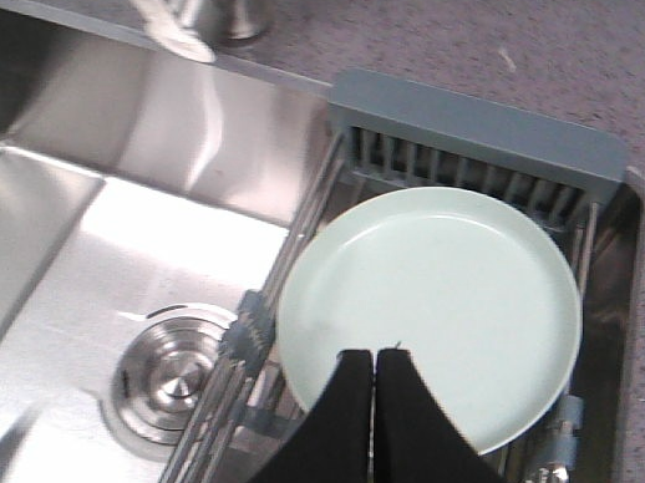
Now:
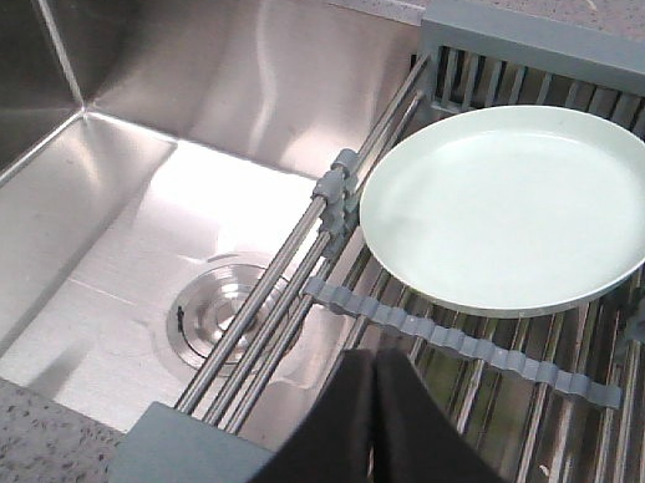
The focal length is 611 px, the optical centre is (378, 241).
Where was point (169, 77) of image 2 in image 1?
[85, 123]
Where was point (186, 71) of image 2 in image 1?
[101, 119]
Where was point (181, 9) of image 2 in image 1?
[83, 69]
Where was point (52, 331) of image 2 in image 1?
[2, 406]
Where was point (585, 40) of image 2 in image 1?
[502, 122]
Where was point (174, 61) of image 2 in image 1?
[87, 111]
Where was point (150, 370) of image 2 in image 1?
[99, 443]
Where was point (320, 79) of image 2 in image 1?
[240, 136]
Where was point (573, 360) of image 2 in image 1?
hidden
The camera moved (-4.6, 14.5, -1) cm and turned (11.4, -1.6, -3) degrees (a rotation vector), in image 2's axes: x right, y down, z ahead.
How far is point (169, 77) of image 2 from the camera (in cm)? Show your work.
In image 1: (85, 123)
Lens distortion: small
Corrected for the turn = (85, 123) rotated by (-11.4, 1.6, 3) degrees = (115, 232)
Shift in y = 232 - 77 = 155 px
Pixels from centre = 232 - 241 = -9 px
Depth = (focal length * move down - pixels from centre * move ahead) / shift = (611 * 14.5 - (-9) * (-1)) / 155 = (8859.5 - 9) / 155 = 8850.5 / 155 = 57.1 cm
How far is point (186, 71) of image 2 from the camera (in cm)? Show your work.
In image 1: (101, 119)
Lens distortion: small
Corrected for the turn = (101, 119) rotated by (-11.4, 1.6, 3) degrees = (130, 229)
Shift in y = 229 - 71 = 158 px
Pixels from centre = 229 - 241 = -12 px
Depth = (focal length * move down - pixels from centre * move ahead) / shift = (611 * 14.5 - (-12) * (-1)) / 158 = (8859.5 - 12) / 158 = 8847.5 / 158 = 56.0 cm
